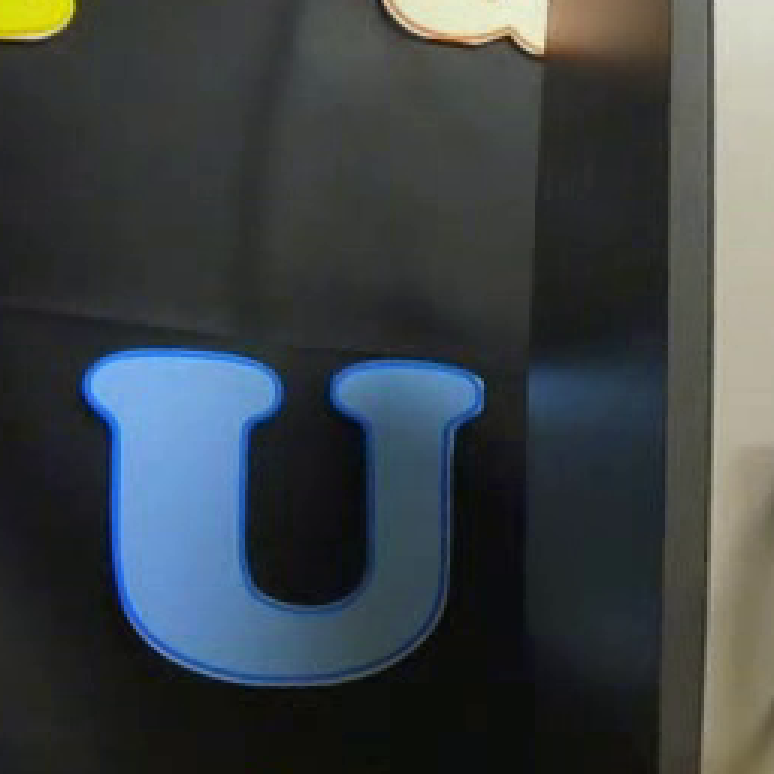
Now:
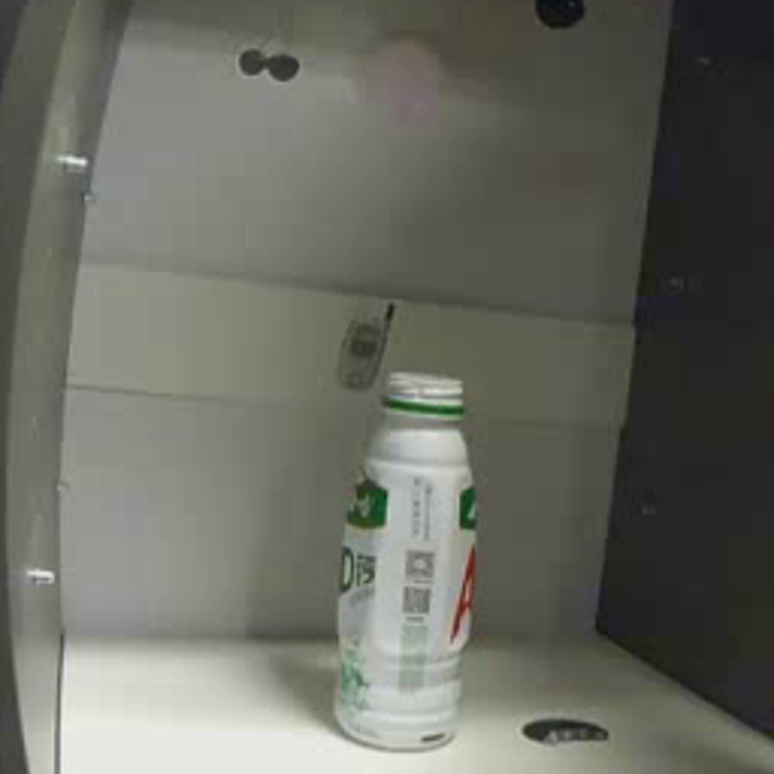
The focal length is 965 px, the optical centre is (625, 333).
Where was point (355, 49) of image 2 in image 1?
hidden
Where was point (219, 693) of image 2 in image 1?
out of view
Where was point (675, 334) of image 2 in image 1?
out of view
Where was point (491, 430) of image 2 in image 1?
out of view
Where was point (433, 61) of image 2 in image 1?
out of view
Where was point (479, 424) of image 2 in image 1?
out of view
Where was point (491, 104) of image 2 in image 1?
out of view
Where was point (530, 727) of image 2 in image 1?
out of view
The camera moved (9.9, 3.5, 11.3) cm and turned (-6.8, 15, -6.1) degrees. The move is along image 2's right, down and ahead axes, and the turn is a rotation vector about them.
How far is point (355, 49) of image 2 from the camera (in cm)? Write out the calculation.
Same point in image 1: hidden, so can't triangulate
Estimated depth ≈ 55.4 cm
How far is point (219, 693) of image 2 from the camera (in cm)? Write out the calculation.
Same point in image 1: out of view, so can't triangulate
Estimated depth ≈ 45.3 cm
